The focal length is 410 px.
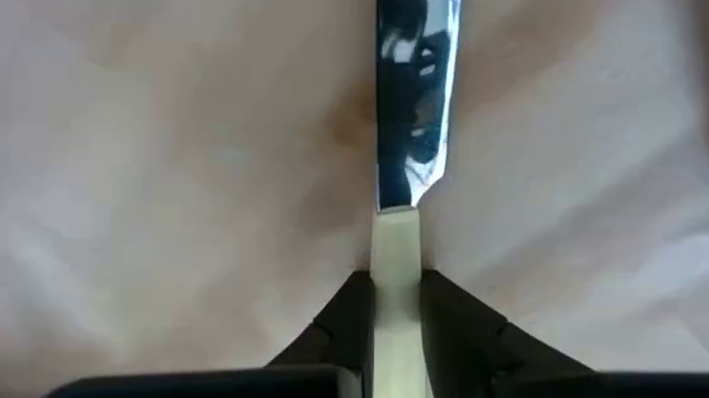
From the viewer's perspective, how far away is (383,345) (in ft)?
0.320

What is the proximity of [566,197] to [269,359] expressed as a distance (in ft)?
0.291

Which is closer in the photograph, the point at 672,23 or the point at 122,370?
the point at 672,23

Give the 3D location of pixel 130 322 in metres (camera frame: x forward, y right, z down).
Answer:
(0.110, -0.061, 0.034)

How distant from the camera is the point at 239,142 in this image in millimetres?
82

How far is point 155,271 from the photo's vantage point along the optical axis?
100 millimetres

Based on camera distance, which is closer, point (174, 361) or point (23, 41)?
point (23, 41)

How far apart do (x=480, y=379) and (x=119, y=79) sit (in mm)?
82

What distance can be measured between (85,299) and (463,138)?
0.336ft

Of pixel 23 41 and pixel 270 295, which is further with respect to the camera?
pixel 270 295

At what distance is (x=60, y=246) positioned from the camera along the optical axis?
0.318ft

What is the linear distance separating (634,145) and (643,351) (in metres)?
0.067

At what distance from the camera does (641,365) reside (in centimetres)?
11.4

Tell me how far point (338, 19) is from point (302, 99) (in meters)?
0.015

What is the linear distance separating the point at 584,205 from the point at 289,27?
0.070 meters

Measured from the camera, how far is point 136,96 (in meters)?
0.078

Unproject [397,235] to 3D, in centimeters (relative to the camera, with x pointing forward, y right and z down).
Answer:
(8.8, 0.9, 0.8)

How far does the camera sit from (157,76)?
0.248 feet

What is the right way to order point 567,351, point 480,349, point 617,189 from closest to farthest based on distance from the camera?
point 480,349, point 617,189, point 567,351

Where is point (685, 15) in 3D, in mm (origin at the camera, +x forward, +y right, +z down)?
(68, 55, -30)

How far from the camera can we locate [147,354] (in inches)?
4.59

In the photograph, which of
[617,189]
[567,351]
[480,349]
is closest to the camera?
[480,349]

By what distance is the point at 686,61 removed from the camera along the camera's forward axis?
0.234ft
